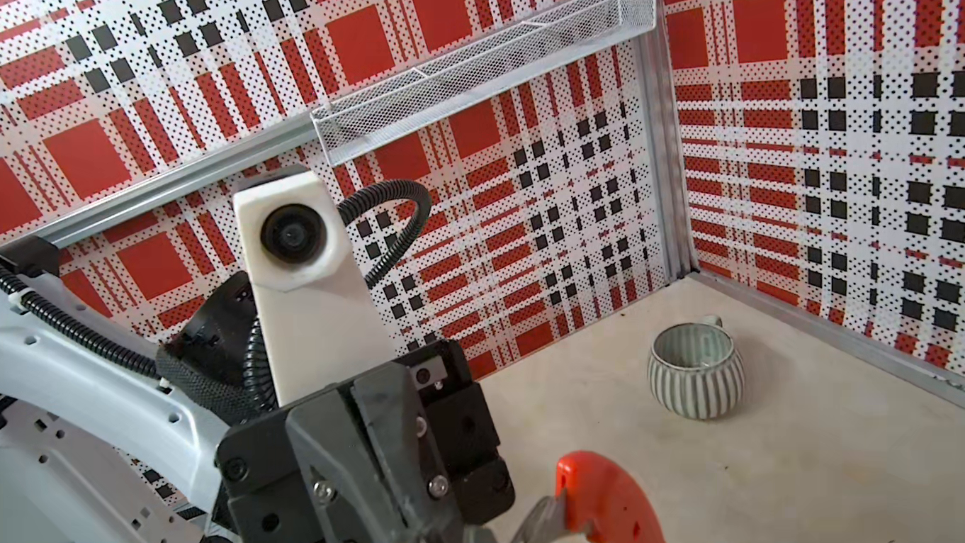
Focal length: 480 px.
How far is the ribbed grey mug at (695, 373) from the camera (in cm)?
52.9
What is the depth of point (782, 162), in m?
0.61
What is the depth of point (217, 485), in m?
0.28
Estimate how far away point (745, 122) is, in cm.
63.3
